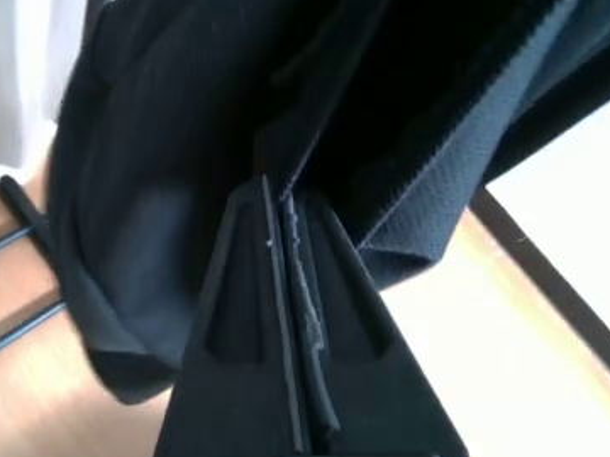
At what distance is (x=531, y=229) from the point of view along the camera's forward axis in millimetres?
1443

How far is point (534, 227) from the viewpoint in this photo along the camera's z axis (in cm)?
143.3

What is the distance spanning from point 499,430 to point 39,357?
0.969 m

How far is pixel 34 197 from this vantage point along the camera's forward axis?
103.7 centimetres

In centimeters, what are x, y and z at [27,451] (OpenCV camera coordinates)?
(-44.9, 36.2, 84.3)

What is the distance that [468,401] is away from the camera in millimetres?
1264

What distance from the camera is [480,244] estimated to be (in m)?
1.483

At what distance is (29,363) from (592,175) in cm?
120.4

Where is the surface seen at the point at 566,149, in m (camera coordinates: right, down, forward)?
(0.572, -0.176, 1.293)

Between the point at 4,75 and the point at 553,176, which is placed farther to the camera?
the point at 553,176

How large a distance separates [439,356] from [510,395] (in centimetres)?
18.8

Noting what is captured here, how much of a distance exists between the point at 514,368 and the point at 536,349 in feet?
0.302

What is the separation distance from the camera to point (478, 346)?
1.343 meters

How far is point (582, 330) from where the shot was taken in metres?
1.460

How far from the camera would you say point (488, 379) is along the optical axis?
1.310 meters

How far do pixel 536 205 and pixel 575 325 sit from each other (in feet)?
1.072

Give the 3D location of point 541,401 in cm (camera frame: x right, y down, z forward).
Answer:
(53.5, 39.9, 134.2)

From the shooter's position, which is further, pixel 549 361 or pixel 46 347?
pixel 549 361

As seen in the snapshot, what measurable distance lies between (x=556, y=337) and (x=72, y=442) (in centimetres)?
115.6

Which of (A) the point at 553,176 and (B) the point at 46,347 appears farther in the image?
(A) the point at 553,176

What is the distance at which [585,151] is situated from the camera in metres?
1.253
